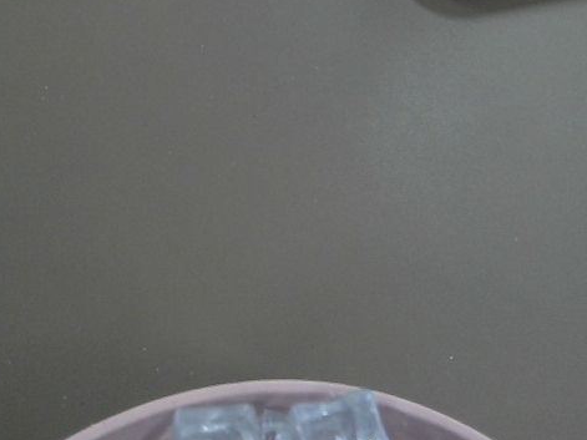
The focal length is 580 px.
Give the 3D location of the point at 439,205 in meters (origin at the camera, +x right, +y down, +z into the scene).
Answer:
(0.068, -0.007, 0.273)

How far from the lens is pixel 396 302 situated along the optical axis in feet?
0.826

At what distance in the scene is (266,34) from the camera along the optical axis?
1.014 feet

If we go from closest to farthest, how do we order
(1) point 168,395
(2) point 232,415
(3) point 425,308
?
(2) point 232,415, (1) point 168,395, (3) point 425,308

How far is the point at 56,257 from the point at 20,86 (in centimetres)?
9.4

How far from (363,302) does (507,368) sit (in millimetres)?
66

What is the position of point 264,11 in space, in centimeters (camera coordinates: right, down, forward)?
(-1.5, -11.1, 31.5)

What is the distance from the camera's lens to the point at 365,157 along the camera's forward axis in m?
0.281

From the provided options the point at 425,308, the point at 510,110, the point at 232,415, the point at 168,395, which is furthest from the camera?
the point at 510,110

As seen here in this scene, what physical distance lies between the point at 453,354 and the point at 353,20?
0.183 metres

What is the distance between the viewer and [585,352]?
0.812ft

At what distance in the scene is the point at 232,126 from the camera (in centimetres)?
28.4

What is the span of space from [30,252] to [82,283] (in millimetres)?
28

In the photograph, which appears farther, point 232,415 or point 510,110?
point 510,110

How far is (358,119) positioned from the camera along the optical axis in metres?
0.291

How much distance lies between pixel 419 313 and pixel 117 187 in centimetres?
14.7

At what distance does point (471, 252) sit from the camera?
0.264 m

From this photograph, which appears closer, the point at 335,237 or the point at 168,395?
the point at 168,395

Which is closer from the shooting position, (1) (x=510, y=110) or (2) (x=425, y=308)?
(2) (x=425, y=308)

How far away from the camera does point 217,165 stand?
0.275 metres

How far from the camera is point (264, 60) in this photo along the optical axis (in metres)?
0.302

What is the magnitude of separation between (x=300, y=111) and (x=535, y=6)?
15.1 centimetres

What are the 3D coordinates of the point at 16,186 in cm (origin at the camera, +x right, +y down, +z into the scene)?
(-12.6, -1.5, 26.3)
